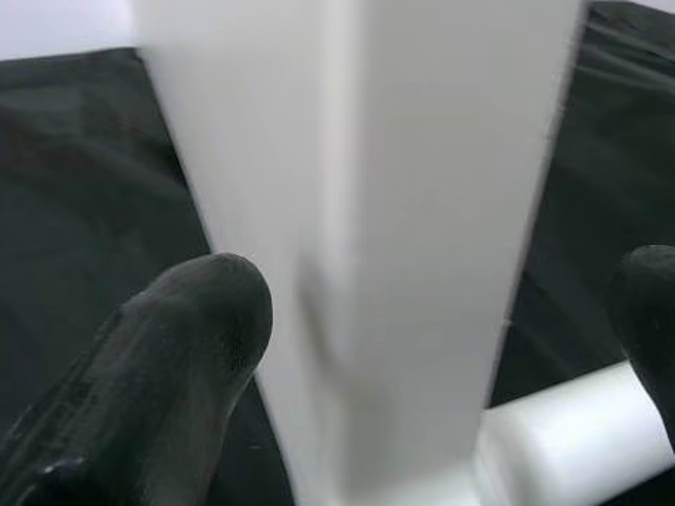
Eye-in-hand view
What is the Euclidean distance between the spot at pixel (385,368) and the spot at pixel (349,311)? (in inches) 0.6
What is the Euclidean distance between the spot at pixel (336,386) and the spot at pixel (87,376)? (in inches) 2.4
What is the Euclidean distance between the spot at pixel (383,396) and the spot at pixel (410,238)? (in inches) 1.6
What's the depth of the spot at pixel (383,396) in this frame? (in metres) 0.123
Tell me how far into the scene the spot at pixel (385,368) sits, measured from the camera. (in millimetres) 118
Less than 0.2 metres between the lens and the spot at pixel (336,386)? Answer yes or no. yes
